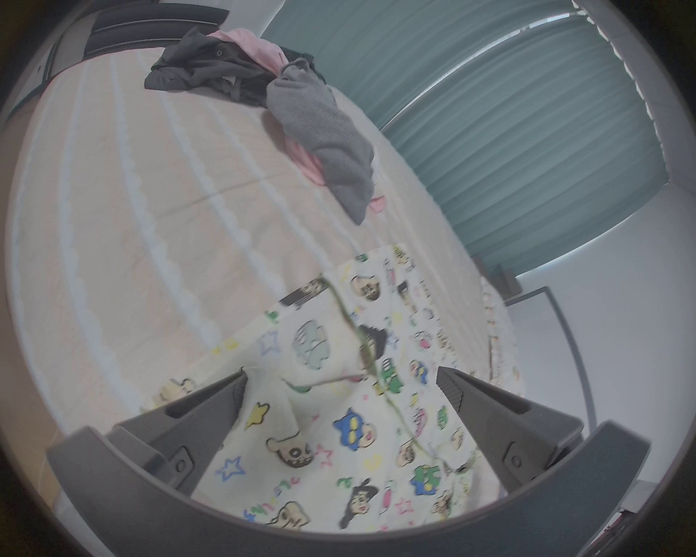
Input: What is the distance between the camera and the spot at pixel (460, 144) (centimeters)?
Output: 100.6
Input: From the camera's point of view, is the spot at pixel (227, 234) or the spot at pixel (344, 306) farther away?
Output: spot at pixel (344, 306)
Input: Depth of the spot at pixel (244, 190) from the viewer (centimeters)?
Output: 19.6
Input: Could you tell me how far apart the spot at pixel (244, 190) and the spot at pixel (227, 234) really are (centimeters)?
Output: 6.9
